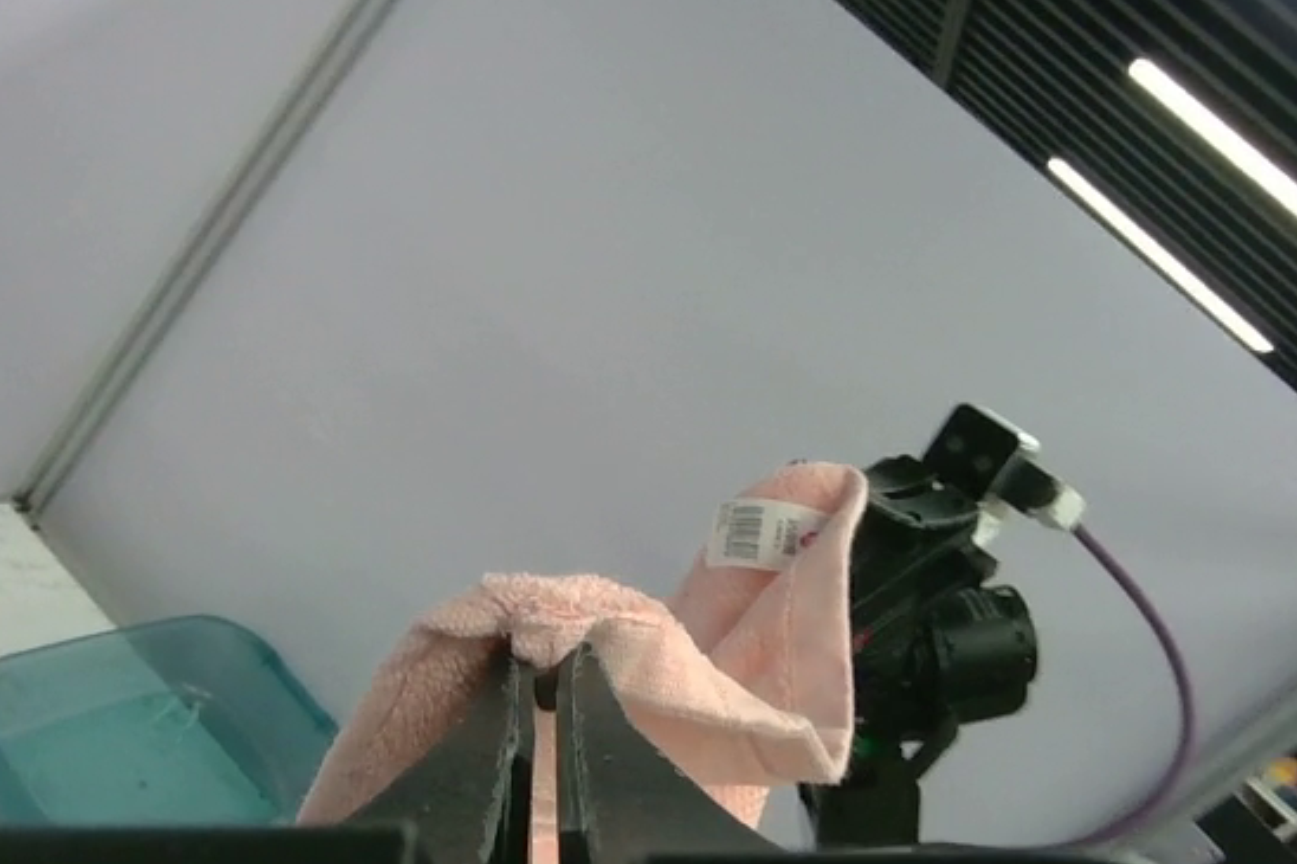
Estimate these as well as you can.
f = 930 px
How long do you think the small white tag is (cm)? Round it.
Answer: 4 centimetres
width of the small white tag (cm)? Round it.
Answer: 3 centimetres
